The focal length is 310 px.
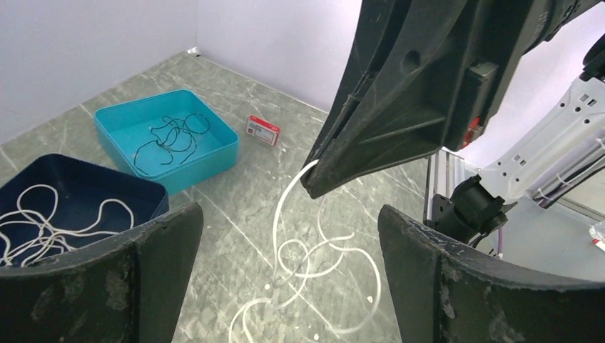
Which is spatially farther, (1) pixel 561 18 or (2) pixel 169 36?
(2) pixel 169 36

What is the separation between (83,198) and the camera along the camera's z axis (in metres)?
0.457

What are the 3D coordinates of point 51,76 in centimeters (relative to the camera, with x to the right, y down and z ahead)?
(-42.8, -16.5, 51.9)

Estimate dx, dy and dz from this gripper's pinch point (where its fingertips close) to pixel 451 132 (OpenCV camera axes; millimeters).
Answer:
(86, -39, 15)

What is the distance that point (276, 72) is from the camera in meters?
0.837

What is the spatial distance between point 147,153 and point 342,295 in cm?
41.1

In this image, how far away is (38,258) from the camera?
37.7 centimetres

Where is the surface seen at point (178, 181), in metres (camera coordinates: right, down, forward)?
(-0.199, 0.013, 0.495)

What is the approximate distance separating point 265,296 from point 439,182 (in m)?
0.489

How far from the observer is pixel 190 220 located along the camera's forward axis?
0.132 m

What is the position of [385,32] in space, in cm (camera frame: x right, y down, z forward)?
(3.7, -6.2, 13.6)

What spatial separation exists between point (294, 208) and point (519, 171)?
0.357 meters

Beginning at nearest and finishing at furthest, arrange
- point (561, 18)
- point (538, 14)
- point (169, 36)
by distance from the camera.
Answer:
point (538, 14)
point (561, 18)
point (169, 36)

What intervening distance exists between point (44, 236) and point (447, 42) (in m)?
0.509

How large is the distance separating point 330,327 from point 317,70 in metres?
0.603

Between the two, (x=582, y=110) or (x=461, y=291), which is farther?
(x=582, y=110)

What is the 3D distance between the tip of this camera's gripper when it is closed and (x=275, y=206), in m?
0.401

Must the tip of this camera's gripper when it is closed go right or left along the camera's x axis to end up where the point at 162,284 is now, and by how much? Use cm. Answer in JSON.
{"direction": "left", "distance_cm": 4.2}

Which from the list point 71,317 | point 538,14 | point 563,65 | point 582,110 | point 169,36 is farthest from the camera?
point 169,36

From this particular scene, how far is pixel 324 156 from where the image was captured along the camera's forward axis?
0.154 m

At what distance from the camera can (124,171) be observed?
49.2cm

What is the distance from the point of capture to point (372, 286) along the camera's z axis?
0.486 metres

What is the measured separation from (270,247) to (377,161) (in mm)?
349

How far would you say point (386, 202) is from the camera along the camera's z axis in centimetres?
62.5

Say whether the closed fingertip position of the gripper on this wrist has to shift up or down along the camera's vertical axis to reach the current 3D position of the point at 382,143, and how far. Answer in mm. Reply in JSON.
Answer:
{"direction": "up", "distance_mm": 34}

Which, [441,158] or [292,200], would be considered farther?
[441,158]

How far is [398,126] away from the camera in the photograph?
15.8cm
